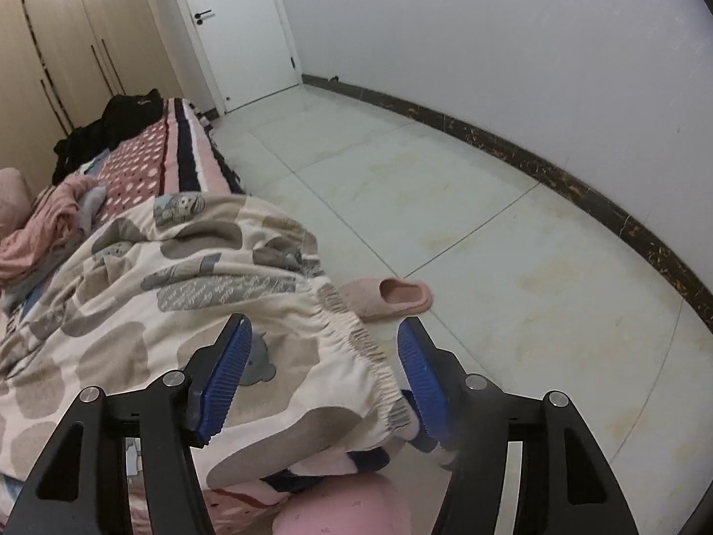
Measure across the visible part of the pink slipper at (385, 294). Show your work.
Actual size ~ 10.3 cm
Endpoints: (383, 279), (389, 318)
Size in pixels = sqrt((389 - 383)**2 + (318 - 279)**2) = 39 px
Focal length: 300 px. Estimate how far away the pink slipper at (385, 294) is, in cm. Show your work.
Depth = focal length * actual size / size in pixels = 300 * 10.3 / 39 = 79.2 cm
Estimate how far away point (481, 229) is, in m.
0.922
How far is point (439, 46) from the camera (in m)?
1.131
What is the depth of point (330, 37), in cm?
186.4
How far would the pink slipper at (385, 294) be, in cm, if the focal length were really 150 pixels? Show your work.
Depth = focal length * actual size / size in pixels = 150 * 10.3 / 39 = 39.6 cm
